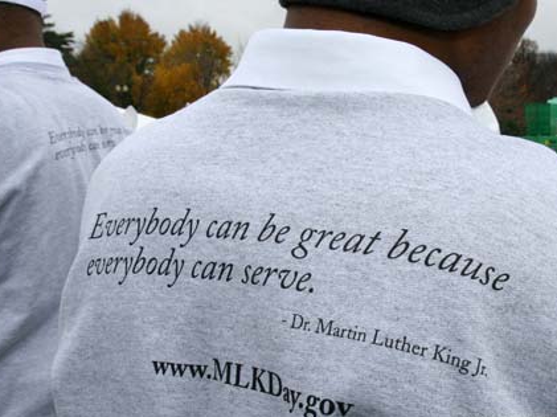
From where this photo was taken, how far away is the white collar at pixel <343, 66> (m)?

0.858 meters

